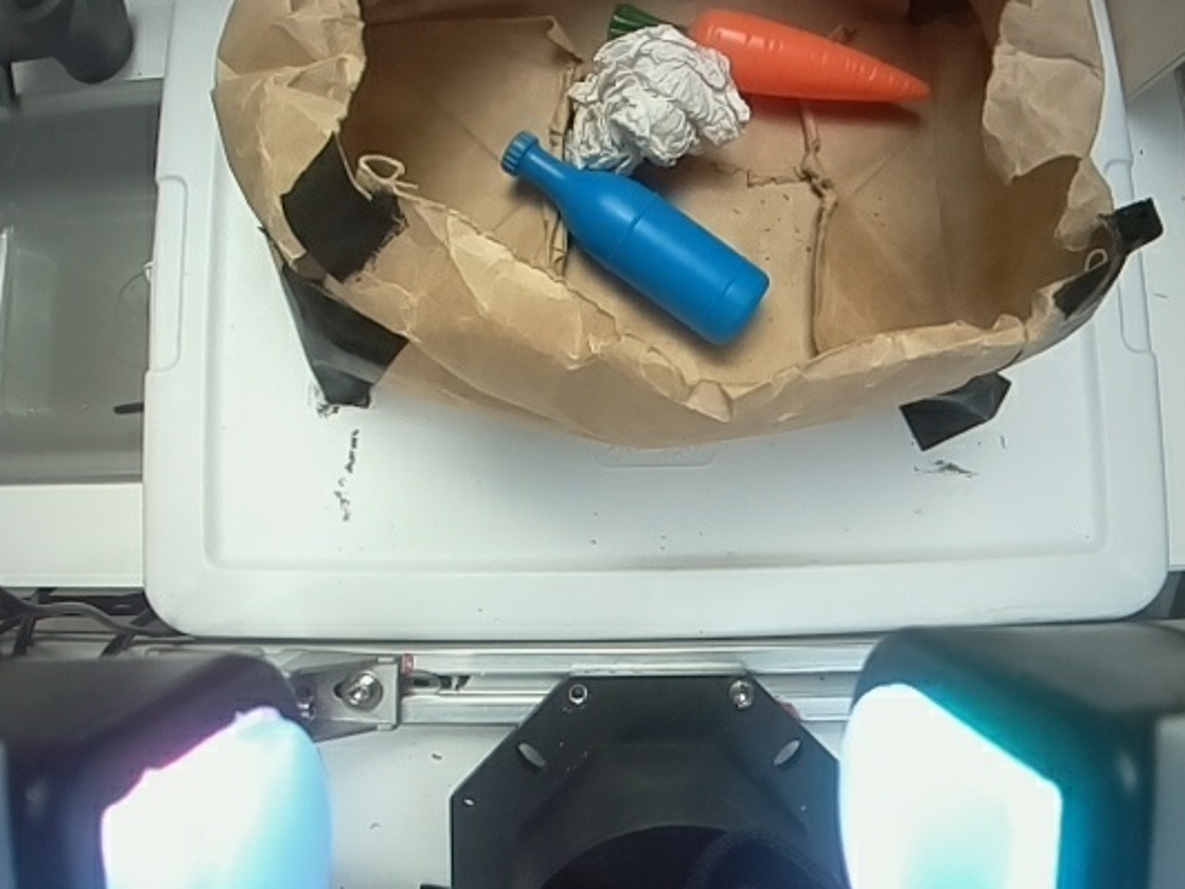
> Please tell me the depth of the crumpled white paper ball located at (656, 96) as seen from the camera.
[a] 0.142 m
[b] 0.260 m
b
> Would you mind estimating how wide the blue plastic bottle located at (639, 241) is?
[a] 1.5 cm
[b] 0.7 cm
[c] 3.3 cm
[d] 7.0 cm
c
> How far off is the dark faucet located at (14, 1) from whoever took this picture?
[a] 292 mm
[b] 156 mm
a
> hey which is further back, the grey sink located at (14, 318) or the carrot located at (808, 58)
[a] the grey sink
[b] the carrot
a
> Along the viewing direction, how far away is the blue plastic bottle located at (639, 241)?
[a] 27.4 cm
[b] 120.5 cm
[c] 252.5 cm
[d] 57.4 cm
a
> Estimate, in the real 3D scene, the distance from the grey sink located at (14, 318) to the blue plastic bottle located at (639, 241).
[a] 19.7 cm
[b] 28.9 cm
b
